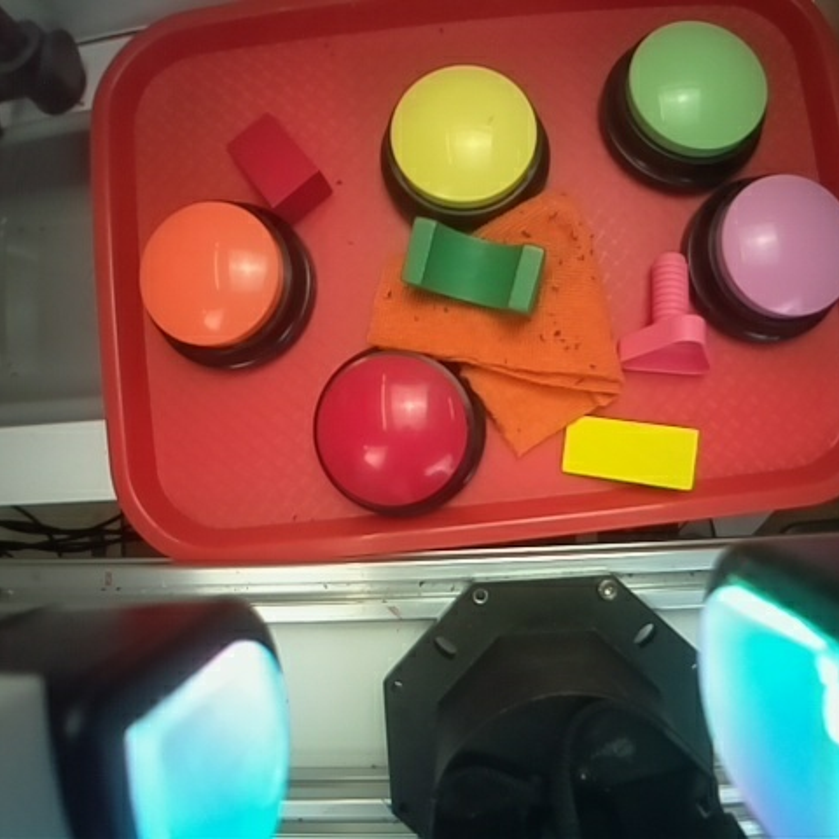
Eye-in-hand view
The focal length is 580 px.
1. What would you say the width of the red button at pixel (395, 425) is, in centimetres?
A grasp on the red button at pixel (395, 425) requires a jaw opening of about 8.0cm.
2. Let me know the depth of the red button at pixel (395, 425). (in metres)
The red button at pixel (395, 425) is at a depth of 0.268m.
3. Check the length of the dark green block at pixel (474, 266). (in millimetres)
The object referred to as the dark green block at pixel (474, 266) is roughly 62mm long.
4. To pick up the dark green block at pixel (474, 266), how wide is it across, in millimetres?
For the dark green block at pixel (474, 266), the width is 32mm.
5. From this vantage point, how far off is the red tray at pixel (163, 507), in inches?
Looking through the camera, the red tray at pixel (163, 507) is about 11.3in away.
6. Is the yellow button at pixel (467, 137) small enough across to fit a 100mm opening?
Yes.
